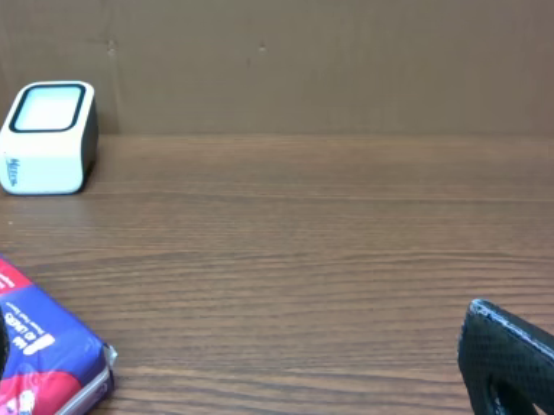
Question: Question for the scene: gripper goes 37 inches ahead in its facing direction — is the white barcode scanner still beyond it?
[a] No
[b] Yes
Answer: [a] No

Question: Give me the side offset to the white barcode scanner, measured from the fingertips.
[a] 7.6 inches right
[b] 7.6 inches left
Answer: [b] 7.6 inches left

